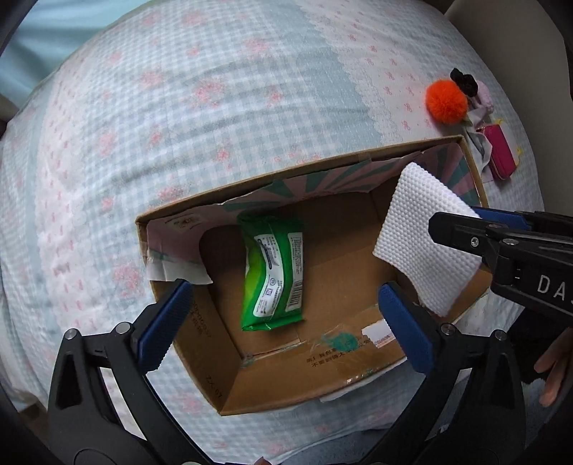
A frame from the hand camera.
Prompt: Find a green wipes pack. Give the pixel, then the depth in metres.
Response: x=273, y=273, 0.192m

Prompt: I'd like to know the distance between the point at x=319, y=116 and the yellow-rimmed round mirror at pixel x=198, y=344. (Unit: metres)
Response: no yellow-rimmed round mirror in view

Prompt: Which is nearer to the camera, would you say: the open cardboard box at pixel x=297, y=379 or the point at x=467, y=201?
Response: the open cardboard box at pixel x=297, y=379

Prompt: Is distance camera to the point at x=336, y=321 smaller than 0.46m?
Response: yes

